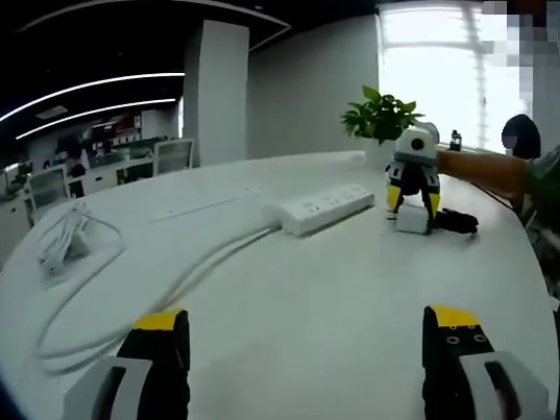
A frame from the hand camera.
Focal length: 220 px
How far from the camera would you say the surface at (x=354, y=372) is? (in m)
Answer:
0.106 m
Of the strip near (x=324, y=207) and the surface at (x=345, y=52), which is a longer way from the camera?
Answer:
the surface at (x=345, y=52)
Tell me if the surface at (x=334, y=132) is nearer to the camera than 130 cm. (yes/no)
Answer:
no
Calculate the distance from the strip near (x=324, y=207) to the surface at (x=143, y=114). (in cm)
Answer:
603.6 cm
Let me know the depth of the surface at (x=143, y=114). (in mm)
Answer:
4495 mm
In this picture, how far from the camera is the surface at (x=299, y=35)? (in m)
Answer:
2.500 m
